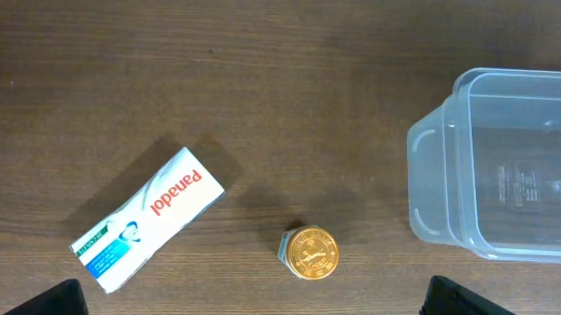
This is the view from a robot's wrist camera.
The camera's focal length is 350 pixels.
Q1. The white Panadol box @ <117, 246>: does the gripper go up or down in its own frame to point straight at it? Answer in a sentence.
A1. Go down.

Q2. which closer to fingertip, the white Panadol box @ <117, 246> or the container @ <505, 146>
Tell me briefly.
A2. Should be the white Panadol box.

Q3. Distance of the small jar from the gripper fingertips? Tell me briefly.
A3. Roughly 17.3 cm.

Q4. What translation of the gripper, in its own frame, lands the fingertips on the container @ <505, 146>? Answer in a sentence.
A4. Shift 24.3 cm right, 5.4 cm down and 24.8 cm forward.

